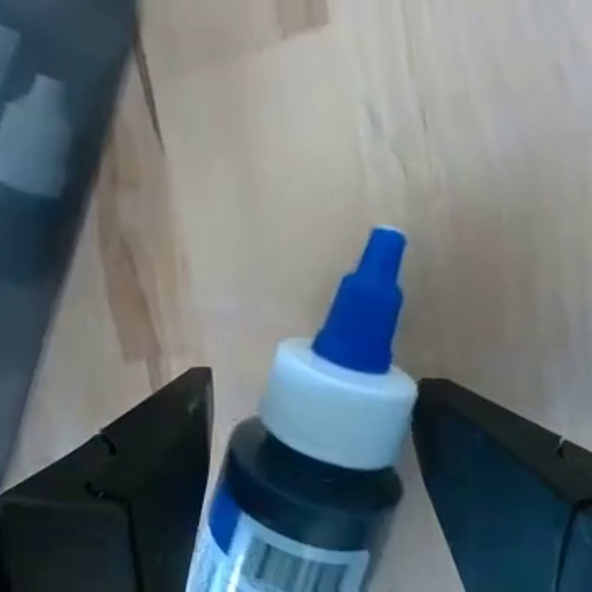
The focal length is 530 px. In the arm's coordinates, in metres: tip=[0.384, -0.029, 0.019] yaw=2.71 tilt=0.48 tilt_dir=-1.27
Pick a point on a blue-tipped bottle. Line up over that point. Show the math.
Blue-tipped bottle: at (316, 418)
Going straight down, the gripper lands at: (316, 394)
Error right in the image ≈ 0.005 m
Error up in the image ≈ 0.000 m
Image right, in the arm's axes = (cos(yaw), sin(yaw)) = (cos(2.71), sin(2.71)) = (-0.908, 0.418)
Image up, in the arm's axes = (-sin(yaw), cos(yaw)) = (-0.418, -0.908)
Move = error right * image right + error up * image up = 0.005 * (-0.908, 0.418) + 0.000 * (-0.418, -0.908) = (-0.005, 0.002) m
Target = tip + move = (0.384, -0.029) + (-0.005, 0.002) = (0.379, -0.027) m
Distance to move = sqrt((-0.005)^2 + 0.002^2) = 0.005 m
Lined up already (within 0.02 m)? 0.005 < 0.02, so yes
